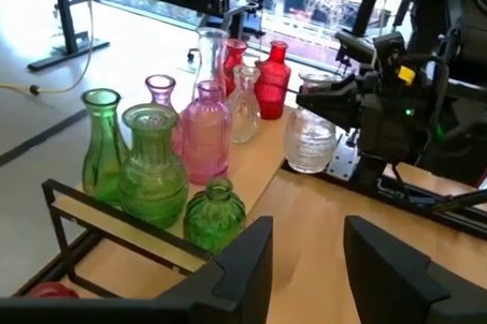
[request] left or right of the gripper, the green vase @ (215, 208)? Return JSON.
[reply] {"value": "left"}
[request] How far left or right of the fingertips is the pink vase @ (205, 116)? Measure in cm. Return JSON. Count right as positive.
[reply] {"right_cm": -9.1}
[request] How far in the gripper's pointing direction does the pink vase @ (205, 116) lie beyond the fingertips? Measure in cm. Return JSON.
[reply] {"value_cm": 30.2}
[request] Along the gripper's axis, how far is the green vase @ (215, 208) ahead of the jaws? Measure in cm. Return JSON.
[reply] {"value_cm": 21.6}
